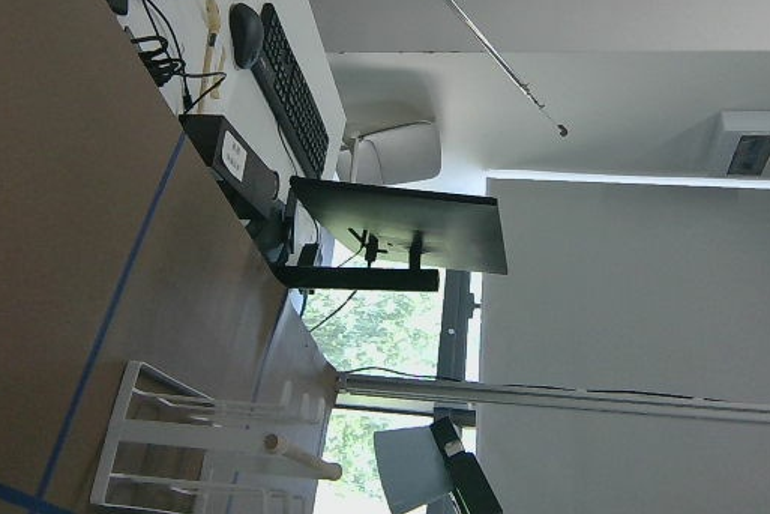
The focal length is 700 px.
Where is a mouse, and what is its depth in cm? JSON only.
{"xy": [246, 26], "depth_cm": 116.0}
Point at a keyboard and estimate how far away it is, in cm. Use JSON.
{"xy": [276, 71], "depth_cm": 132.2}
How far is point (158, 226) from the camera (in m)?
0.758
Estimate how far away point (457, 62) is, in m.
2.418
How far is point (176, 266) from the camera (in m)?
0.795
